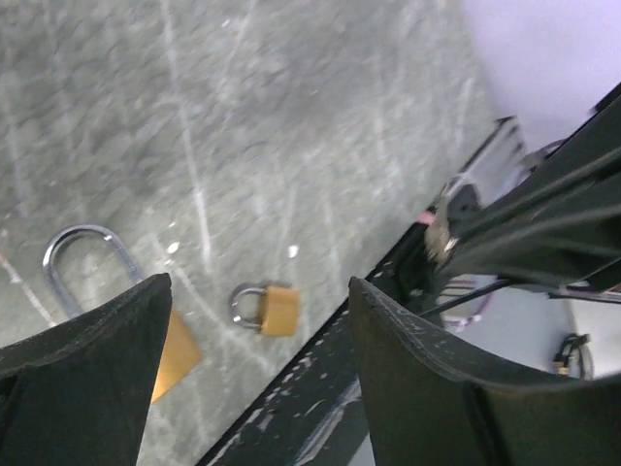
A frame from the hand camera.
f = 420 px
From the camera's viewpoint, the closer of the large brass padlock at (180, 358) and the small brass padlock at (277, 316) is the large brass padlock.
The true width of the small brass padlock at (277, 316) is 3.5 cm.
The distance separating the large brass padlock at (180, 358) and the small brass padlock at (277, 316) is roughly 8.4 cm.
